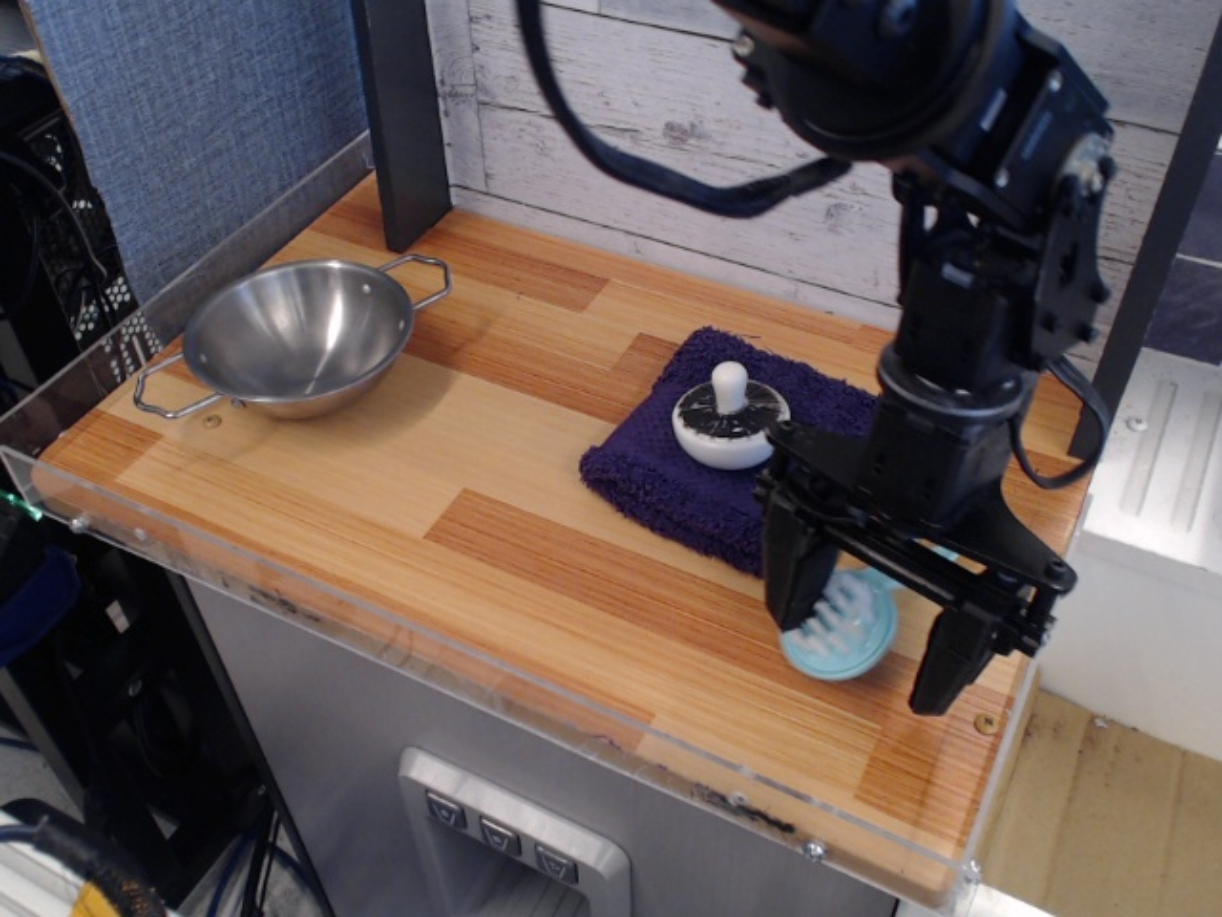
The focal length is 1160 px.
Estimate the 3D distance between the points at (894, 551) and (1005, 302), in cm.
9.4
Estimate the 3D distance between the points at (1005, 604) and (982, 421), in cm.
5.9
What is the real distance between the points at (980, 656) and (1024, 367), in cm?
8.8
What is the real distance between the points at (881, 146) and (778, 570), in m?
0.19
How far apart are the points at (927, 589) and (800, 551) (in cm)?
4.2
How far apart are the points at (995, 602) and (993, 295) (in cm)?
9.4
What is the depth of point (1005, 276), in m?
0.30
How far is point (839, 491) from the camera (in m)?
0.38
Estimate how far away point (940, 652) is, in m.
0.35
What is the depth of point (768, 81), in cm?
25.3
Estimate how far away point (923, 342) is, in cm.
31.4
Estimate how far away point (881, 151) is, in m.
0.22
